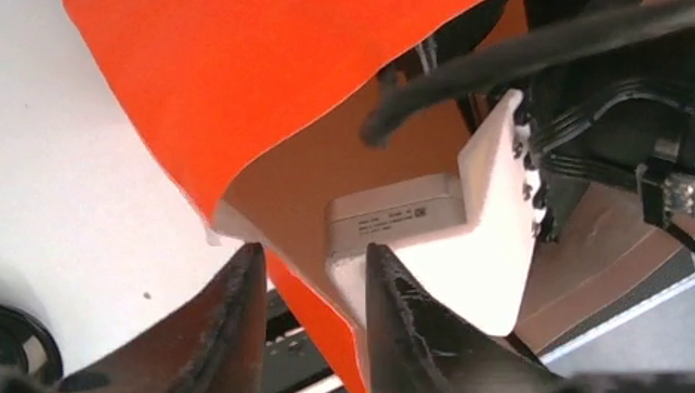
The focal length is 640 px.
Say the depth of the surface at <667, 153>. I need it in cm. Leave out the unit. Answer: 19
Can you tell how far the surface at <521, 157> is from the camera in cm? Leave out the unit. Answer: 20
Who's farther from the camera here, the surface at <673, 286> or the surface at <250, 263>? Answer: surface at <673, 286>
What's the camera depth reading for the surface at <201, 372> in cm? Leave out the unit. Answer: 8
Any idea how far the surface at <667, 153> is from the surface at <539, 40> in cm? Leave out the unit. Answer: 5
